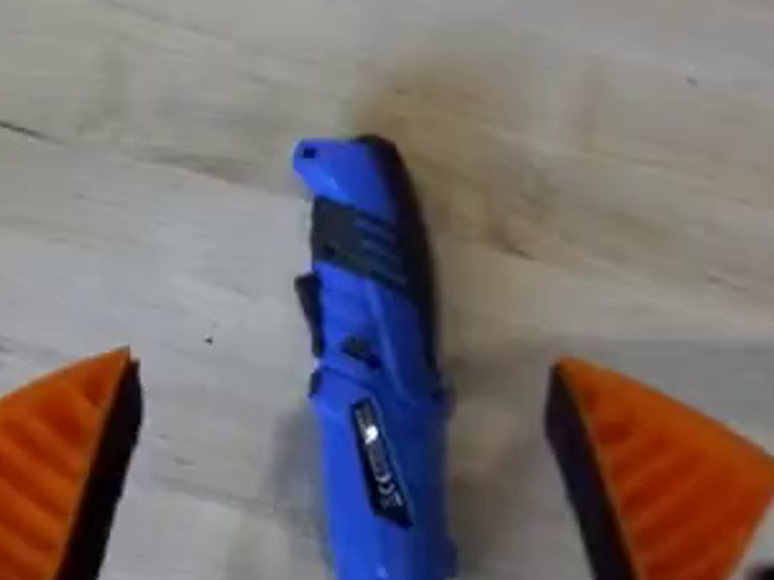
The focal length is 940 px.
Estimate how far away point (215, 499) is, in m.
0.405
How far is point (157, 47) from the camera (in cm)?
41.6
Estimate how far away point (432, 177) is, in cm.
40.4
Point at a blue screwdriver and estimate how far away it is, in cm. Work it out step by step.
Location: (379, 399)
Edges: (320, 424), (447, 409)
Apparent span = √((447 − 320)² + (424 − 409)²) = 128 px
Physical span ≈ 5.0 cm
Depth = focal length × physical span ÷ apparent span = 940 × 5.0 ÷ 128 = 36.7 cm
